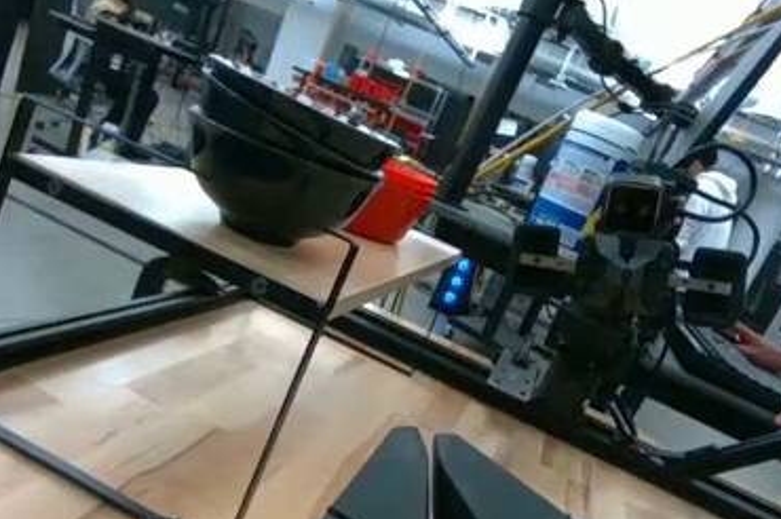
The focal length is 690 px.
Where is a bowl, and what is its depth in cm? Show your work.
Location: (286, 197)
Edge pixels: (190, 159), (344, 222)
Apparent size = √((344 − 190)² + (222 − 159)²) = 166 px
True size ≈ 10.8 cm
Distance from the camera = focal length × true size / apparent size = 690 × 10.8 / 166 = 44.9 cm
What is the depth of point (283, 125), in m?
0.398
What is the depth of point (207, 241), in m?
0.408
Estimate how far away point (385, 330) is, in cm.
107.2
